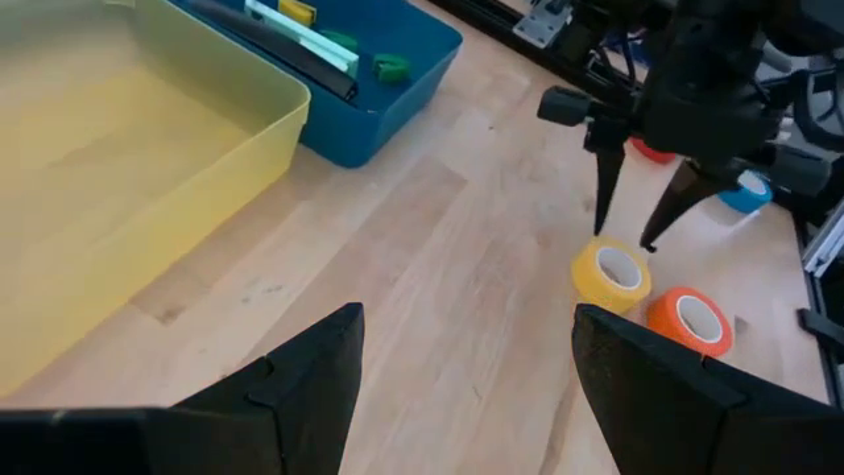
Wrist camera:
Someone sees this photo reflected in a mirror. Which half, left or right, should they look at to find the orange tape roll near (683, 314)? left
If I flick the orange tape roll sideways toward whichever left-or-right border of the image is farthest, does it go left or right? left
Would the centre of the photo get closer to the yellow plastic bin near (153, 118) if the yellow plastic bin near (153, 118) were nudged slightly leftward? no
